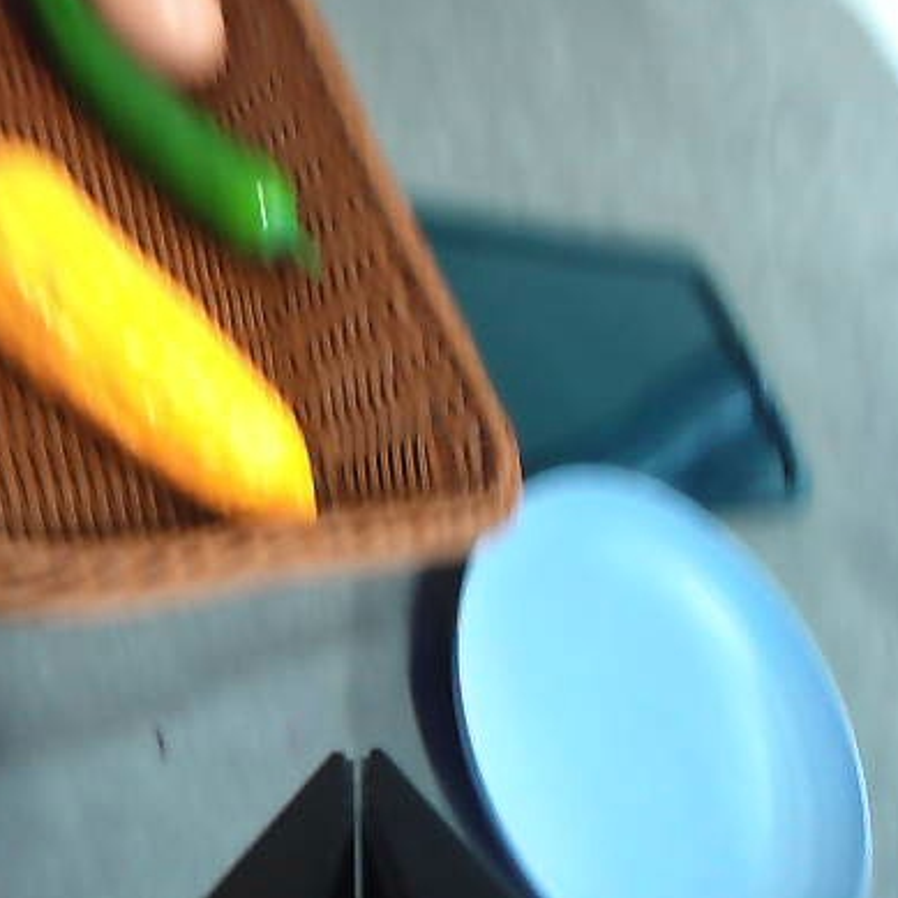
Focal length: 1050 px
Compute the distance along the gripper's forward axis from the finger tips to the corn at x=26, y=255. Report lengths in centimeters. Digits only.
19
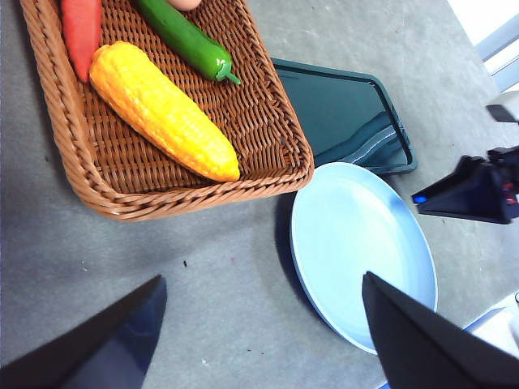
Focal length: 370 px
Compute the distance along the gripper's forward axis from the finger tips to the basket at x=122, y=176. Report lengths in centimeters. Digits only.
16
